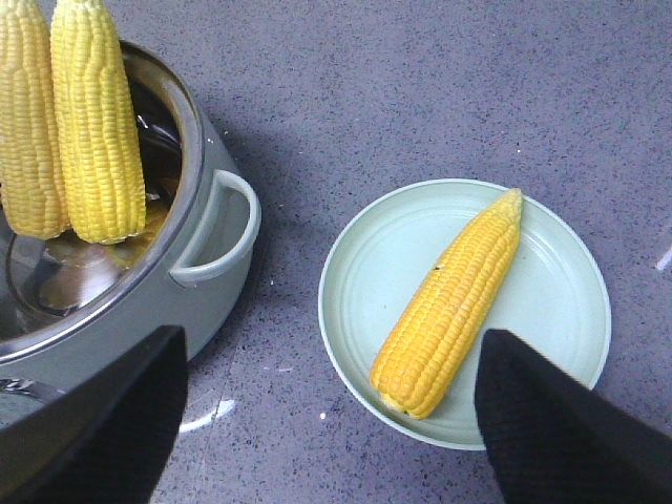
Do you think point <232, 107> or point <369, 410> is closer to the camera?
point <369, 410>
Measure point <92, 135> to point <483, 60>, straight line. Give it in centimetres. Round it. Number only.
35
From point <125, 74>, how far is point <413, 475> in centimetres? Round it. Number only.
33
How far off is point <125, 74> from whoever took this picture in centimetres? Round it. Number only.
36
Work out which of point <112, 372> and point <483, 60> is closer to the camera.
point <112, 372>
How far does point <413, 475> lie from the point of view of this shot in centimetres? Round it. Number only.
34
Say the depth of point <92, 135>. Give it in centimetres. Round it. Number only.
34
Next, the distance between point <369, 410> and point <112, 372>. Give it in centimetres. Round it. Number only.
26
